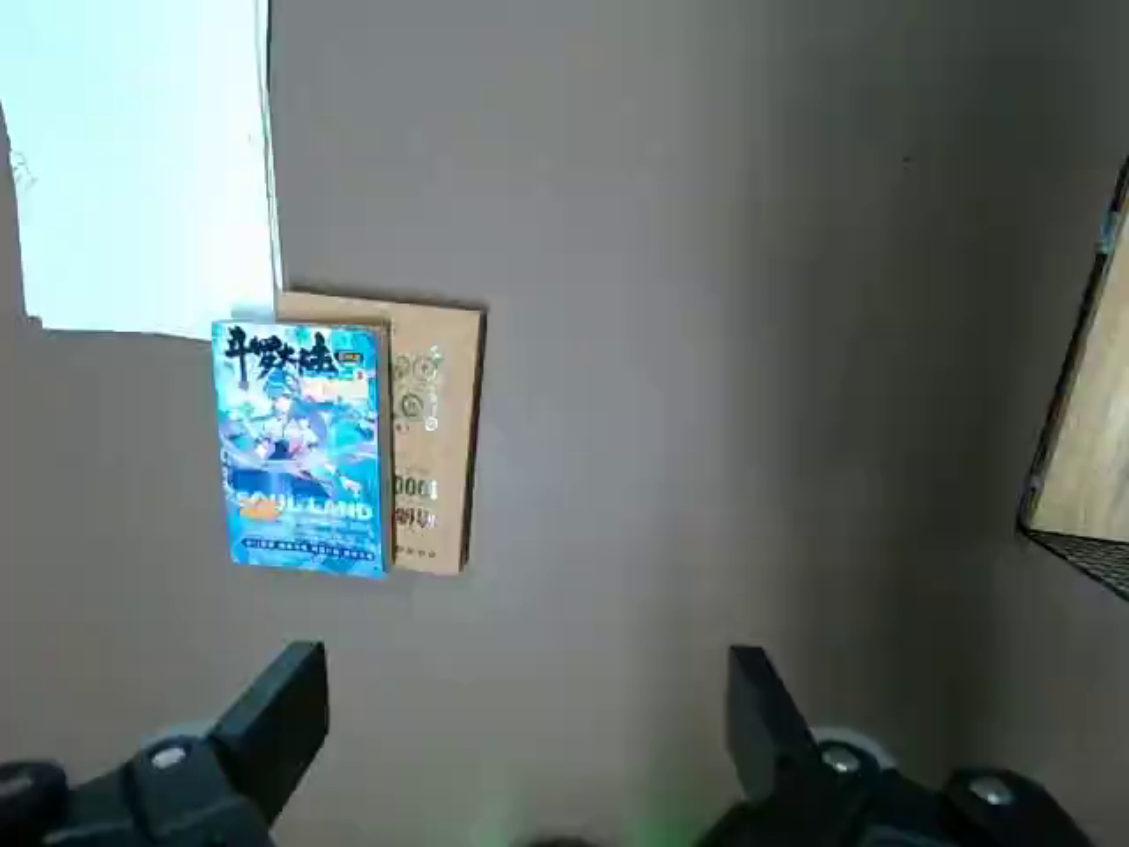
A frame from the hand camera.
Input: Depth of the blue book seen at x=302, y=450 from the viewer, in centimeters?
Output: 56.5 centimeters, roughly.
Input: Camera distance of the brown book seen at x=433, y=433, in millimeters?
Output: About 576 millimeters.
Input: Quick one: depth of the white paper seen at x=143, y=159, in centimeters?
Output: 55.2 centimeters, roughly.
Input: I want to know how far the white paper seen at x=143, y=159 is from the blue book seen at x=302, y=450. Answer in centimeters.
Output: That's roughly 26.9 centimeters.
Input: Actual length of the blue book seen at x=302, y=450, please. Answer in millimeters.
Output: 212 millimeters.
